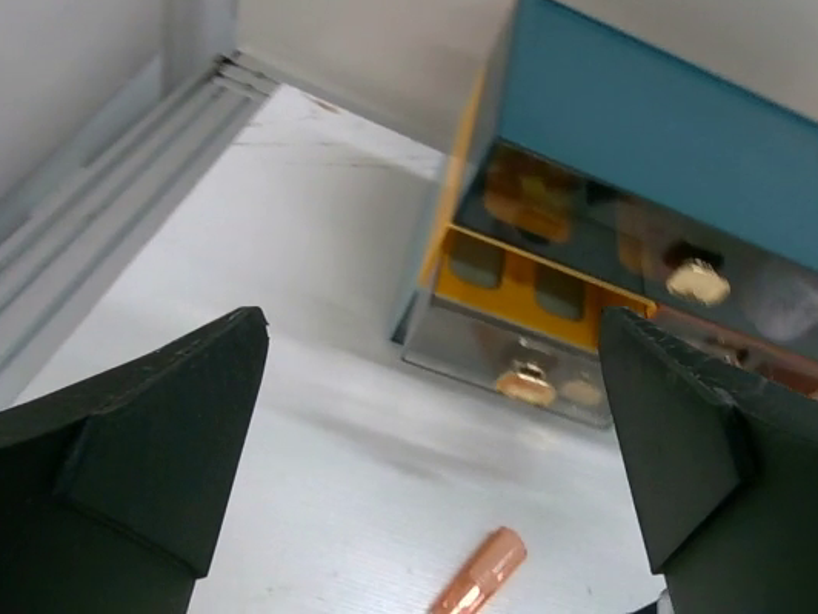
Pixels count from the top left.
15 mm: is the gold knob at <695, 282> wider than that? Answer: yes
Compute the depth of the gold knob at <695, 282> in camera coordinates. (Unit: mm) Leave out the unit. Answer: 391
